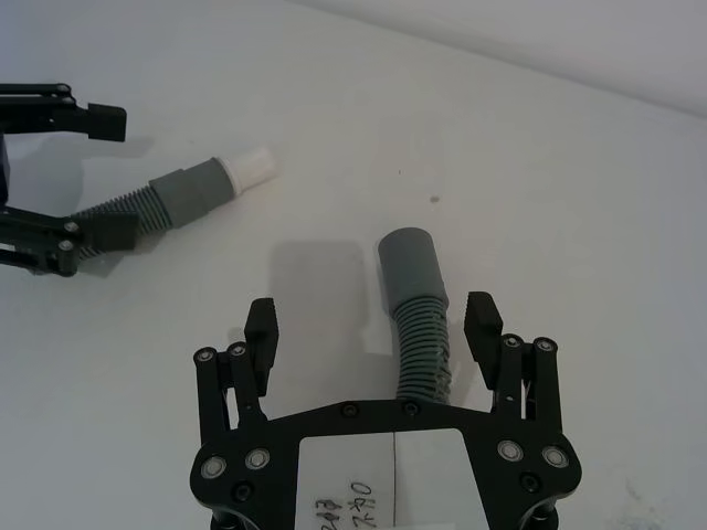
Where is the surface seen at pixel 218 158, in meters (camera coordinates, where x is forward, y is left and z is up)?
(0.222, 0.071, 0.055)

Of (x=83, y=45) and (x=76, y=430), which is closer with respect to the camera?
(x=76, y=430)

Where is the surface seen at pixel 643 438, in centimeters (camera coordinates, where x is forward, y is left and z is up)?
(17.4, -11.7, -7.1)

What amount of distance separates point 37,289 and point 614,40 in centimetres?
37.5

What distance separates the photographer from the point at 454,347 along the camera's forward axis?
19.3 cm

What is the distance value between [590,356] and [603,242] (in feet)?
0.214

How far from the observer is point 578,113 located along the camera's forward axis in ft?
0.893

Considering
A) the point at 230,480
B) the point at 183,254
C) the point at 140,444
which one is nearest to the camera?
the point at 230,480

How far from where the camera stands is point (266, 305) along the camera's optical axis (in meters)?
0.164

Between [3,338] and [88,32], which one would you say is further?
[88,32]

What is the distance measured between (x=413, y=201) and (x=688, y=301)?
142mm

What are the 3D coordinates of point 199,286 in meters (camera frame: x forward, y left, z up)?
(0.206, 0.074, -0.010)

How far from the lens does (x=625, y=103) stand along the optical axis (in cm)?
27.9

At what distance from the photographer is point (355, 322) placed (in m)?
0.198

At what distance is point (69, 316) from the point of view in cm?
19.7

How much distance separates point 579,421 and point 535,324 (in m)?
0.044

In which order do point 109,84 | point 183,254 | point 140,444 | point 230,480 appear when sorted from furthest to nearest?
point 109,84
point 183,254
point 140,444
point 230,480

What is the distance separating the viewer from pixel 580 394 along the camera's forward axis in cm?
18.3

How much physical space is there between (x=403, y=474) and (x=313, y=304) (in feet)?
0.362

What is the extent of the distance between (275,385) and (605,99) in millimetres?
271

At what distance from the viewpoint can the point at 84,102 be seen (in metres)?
0.268

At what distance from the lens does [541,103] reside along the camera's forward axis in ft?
0.907
